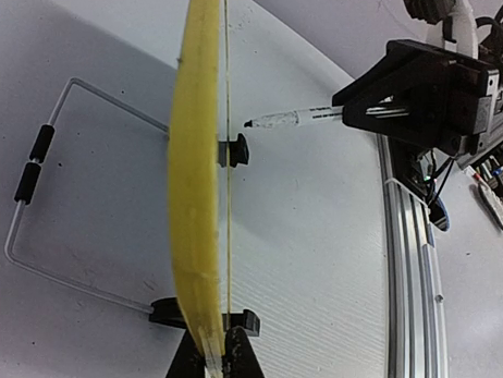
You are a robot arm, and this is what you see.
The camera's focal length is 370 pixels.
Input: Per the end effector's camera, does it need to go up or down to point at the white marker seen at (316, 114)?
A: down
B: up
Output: B: up
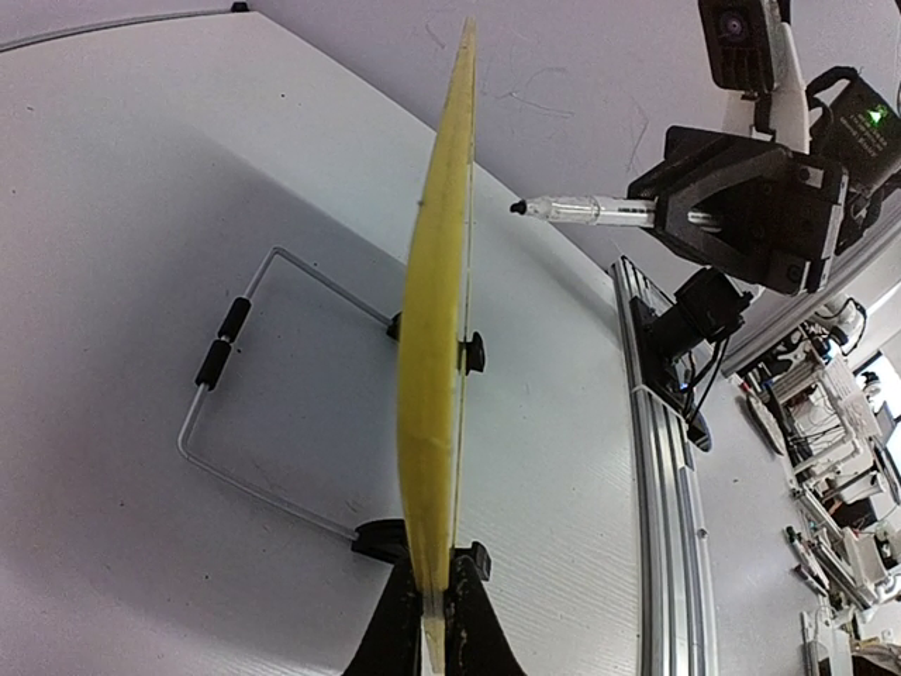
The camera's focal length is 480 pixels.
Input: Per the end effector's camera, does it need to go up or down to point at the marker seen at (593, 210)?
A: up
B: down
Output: A: up
